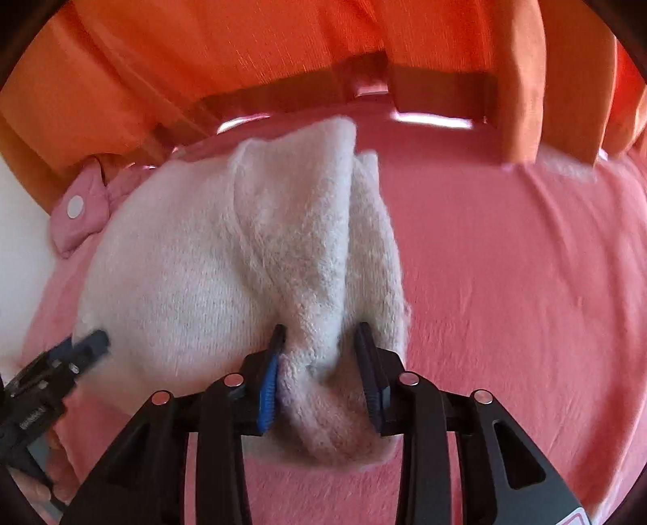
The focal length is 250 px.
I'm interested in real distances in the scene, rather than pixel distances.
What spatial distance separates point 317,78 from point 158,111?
0.797ft

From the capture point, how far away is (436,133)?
20.6 centimetres

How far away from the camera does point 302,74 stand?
0.807 feet

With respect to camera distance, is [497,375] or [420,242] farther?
[420,242]

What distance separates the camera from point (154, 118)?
0.28m

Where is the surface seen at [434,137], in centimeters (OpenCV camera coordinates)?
(10.3, -13.0, 20.2)

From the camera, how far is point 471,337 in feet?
0.35

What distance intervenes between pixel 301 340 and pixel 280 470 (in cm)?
7.2

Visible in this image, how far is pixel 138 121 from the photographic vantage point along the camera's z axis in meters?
0.26

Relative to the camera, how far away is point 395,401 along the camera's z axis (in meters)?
0.07

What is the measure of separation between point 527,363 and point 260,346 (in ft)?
0.43

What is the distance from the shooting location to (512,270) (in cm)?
11.9

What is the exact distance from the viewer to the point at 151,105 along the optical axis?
241 mm

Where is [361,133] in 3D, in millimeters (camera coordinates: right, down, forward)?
(35, -139, 223)

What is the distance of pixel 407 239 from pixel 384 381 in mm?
97

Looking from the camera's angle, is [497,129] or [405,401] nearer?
[405,401]

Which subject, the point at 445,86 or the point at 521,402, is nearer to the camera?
the point at 521,402

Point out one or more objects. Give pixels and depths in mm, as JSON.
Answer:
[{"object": "pink blanket", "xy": [505, 263], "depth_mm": 123}]
